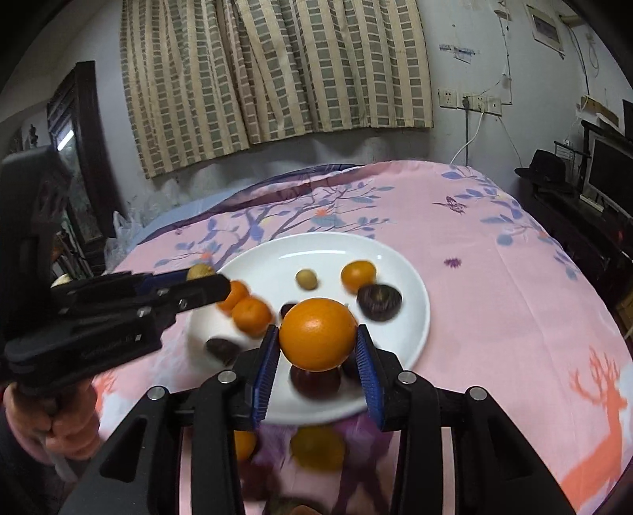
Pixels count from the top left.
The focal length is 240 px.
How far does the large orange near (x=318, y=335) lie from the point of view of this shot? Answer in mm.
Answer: 108
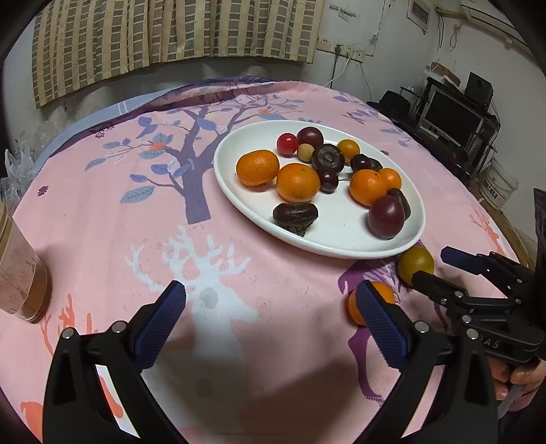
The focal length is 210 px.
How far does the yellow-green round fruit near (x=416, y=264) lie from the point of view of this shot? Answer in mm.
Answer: 152
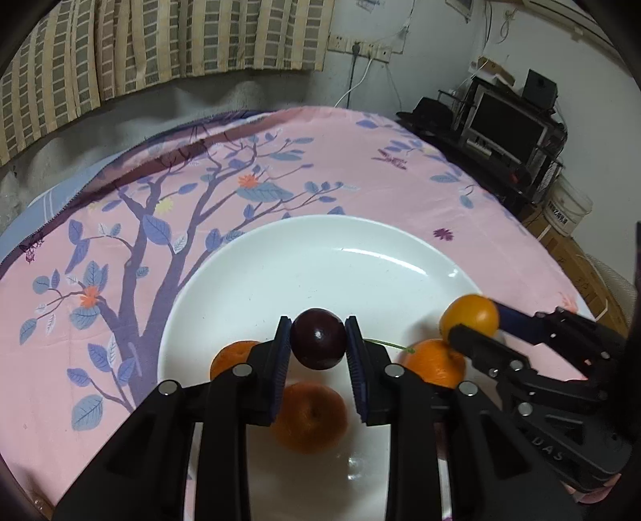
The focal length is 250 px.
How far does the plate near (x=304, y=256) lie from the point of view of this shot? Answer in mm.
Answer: 210
